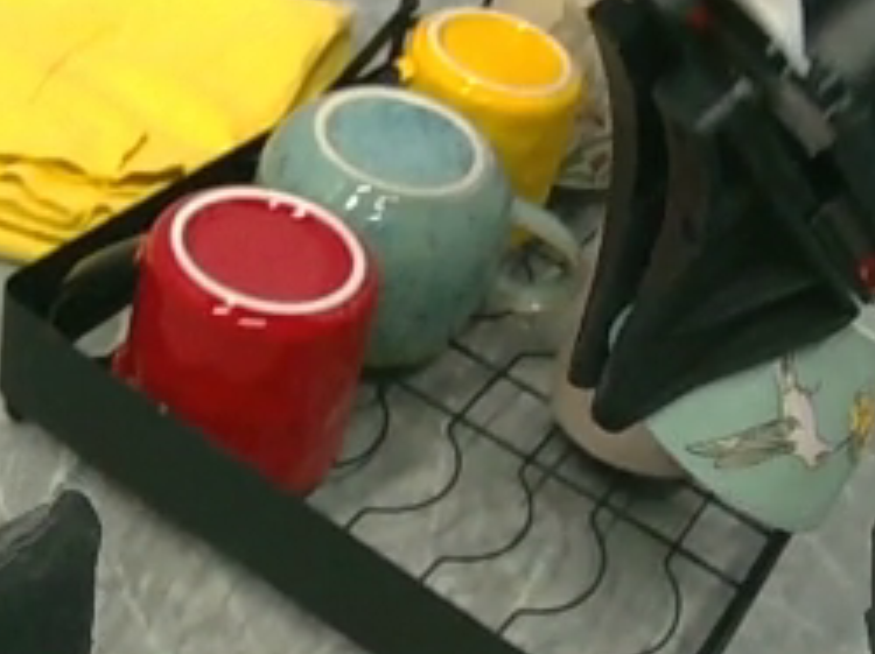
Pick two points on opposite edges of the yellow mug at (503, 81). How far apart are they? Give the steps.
Physical span ≈ 8.7 cm
Opposite edges: (436, 14), (569, 148)
Span in pixels = √((569 - 436)² + (148 - 14)²) = 189 px
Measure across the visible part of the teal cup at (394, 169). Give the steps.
Physical span ≈ 10.7 cm
Opposite edges: (347, 89), (478, 312)
Span in pixels = √((478 - 347)² + (312 - 89)²) = 259 px
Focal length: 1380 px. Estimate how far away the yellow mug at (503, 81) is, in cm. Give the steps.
Distance from the camera = focal length · physical span / span in pixels = 1380 · 8.7 / 189 = 63.5 cm
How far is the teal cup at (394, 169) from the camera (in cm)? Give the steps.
Distance from the camera = focal length · physical span / span in pixels = 1380 · 10.7 / 259 = 57.0 cm
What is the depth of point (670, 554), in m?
0.570
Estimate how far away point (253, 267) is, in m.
0.477
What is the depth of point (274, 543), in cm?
47.9
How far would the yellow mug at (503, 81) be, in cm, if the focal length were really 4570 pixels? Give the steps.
Distance from the camera = focal length · physical span / span in pixels = 4570 · 8.7 / 189 = 210.4 cm
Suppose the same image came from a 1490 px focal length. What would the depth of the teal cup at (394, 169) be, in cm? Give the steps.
Distance from the camera = focal length · physical span / span in pixels = 1490 · 10.7 / 259 = 61.6 cm
